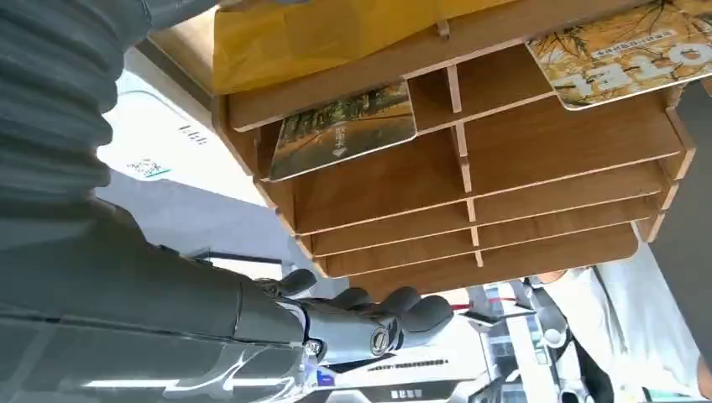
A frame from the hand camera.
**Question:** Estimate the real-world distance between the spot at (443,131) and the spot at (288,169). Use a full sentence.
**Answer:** A string stretched from the spot at (443,131) to the spot at (288,169) would measure 0.111 m.

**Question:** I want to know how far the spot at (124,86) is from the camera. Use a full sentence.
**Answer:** In this image, the depth of the spot at (124,86) is roughly 0.174 m.

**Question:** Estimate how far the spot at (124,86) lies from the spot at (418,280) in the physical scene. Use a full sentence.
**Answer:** The estimated distance from the spot at (124,86) to the spot at (418,280) is 0.205 m.

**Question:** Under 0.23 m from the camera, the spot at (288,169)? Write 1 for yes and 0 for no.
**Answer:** 1

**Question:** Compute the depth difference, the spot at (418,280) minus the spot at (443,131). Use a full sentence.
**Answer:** The camera's distance to the spot at (418,280) is greater than its distance to the spot at (443,131) by 0.047 m.

